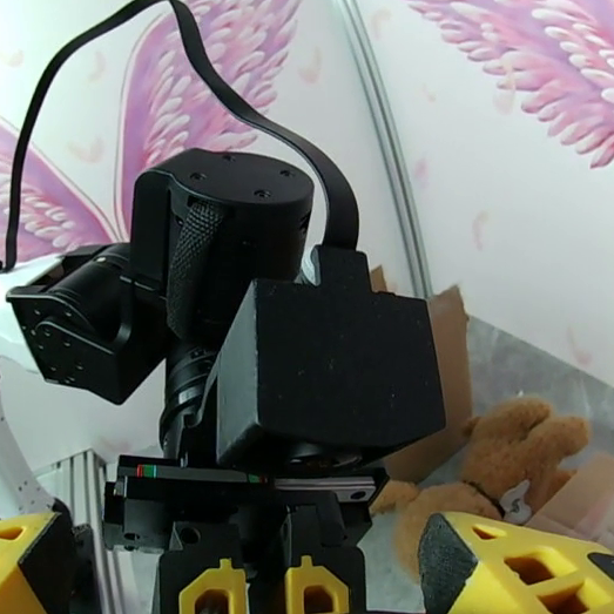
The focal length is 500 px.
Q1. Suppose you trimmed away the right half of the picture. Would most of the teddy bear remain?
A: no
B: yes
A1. A

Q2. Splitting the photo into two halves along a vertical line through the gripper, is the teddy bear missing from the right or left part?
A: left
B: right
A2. A

